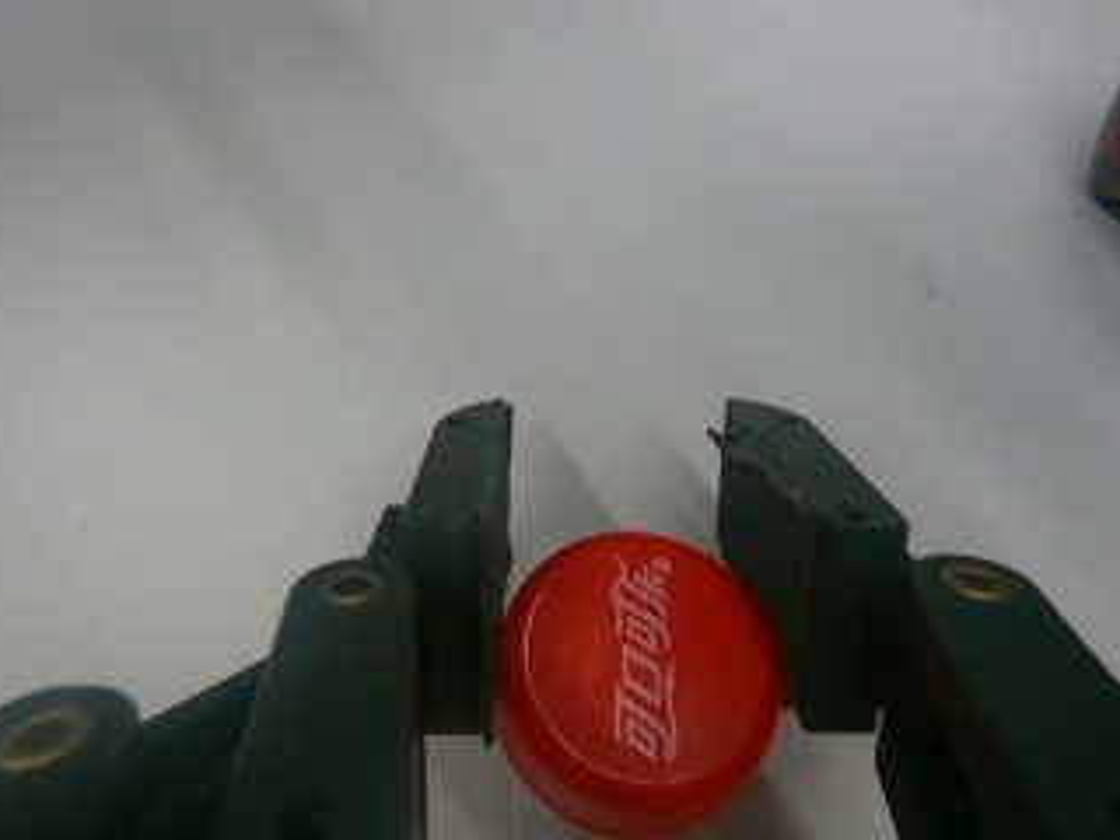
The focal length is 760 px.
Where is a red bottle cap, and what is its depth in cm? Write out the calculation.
Pixel: (642, 680)
Edges: (502, 686), (782, 686)
Span in the image = 782 − 502 = 280 px
Real span ≈ 2.5 cm
Distance from the camera = focal length × real span ÷ span in the image = 760 × 2.5 ÷ 280 = 6.8 cm
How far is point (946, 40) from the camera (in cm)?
14.4
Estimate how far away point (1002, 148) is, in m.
0.132
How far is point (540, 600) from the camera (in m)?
0.070
